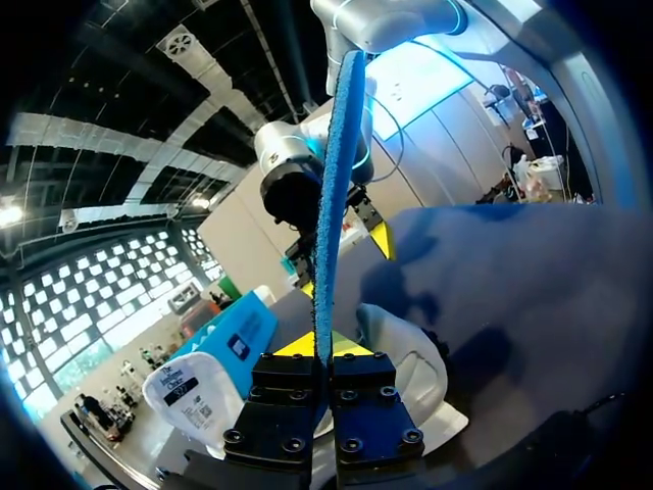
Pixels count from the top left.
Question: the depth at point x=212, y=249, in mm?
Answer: about 2533 millimetres

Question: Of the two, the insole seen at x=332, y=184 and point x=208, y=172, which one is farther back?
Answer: point x=208, y=172

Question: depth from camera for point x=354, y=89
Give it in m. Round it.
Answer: about 0.06 metres

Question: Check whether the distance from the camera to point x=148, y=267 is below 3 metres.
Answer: no

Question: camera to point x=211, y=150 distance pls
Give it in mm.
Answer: about 5833 millimetres

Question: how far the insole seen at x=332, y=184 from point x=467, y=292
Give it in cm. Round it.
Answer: about 26 centimetres

